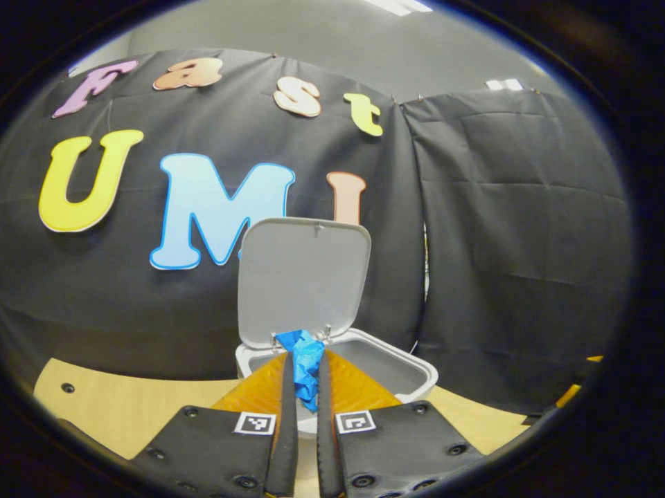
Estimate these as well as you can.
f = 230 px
Input: Looking at this photo, what's the depth of the blue crumpled paper at (304,360)? Tell me briefly.
Output: 110 millimetres from the camera.
Input: Looking at this photo, what's the depth of the spot at (420,249)? Tell me briefly.
Output: 935 millimetres from the camera.
Input: Looking at this photo, what's the depth of the spot at (228,321)? Tell me briefly.
Output: 518 millimetres from the camera.
